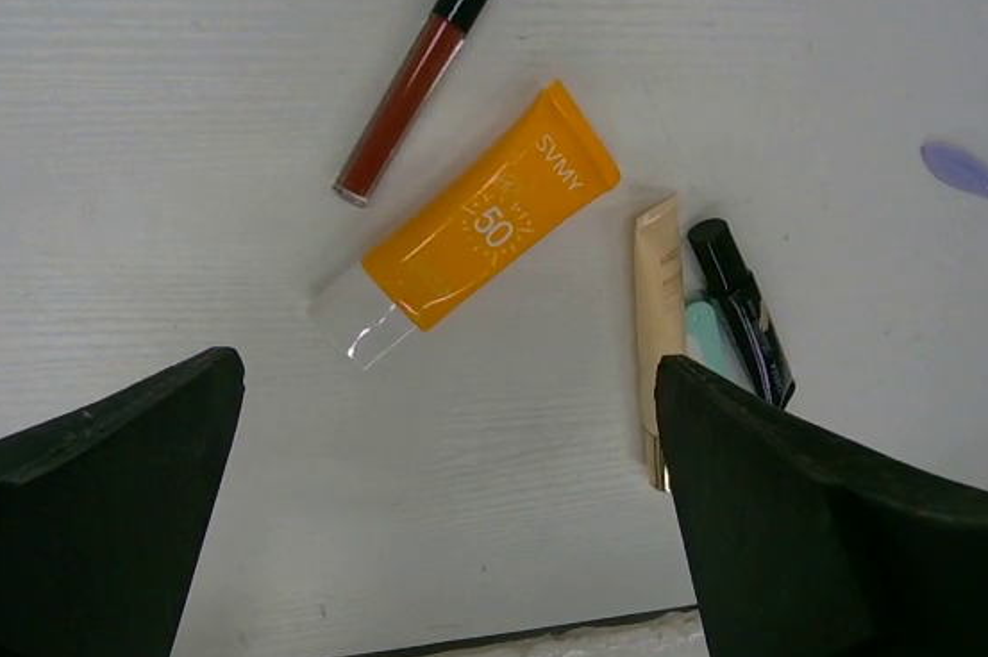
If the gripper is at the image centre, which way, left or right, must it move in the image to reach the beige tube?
right

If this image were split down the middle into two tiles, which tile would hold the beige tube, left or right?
right

